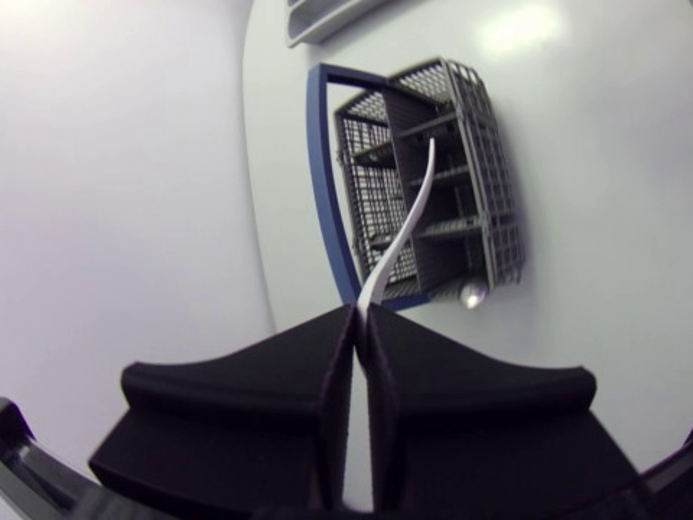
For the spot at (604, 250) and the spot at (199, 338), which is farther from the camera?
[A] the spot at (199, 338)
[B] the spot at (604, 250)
[A]
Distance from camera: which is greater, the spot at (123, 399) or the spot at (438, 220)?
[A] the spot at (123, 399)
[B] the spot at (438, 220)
[A]
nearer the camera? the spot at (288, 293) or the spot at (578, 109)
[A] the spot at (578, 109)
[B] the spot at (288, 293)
[A]
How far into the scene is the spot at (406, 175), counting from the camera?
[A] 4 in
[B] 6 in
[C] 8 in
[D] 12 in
[D]
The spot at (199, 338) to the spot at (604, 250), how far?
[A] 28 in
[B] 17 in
[A]
